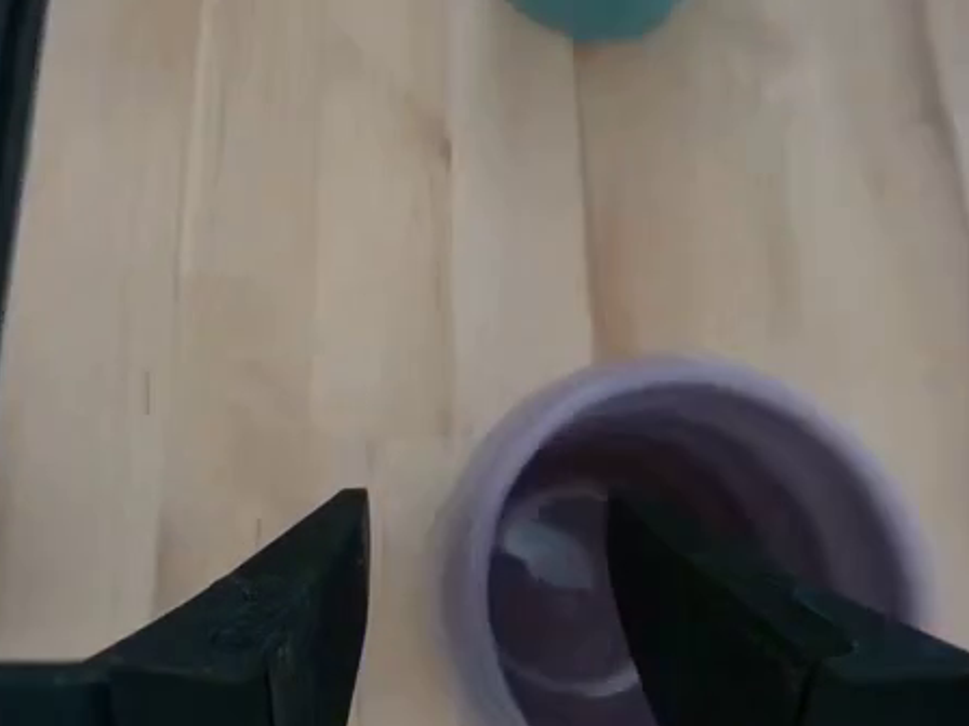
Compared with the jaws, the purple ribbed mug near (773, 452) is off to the right.
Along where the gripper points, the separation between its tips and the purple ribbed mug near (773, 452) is 2.0 cm.
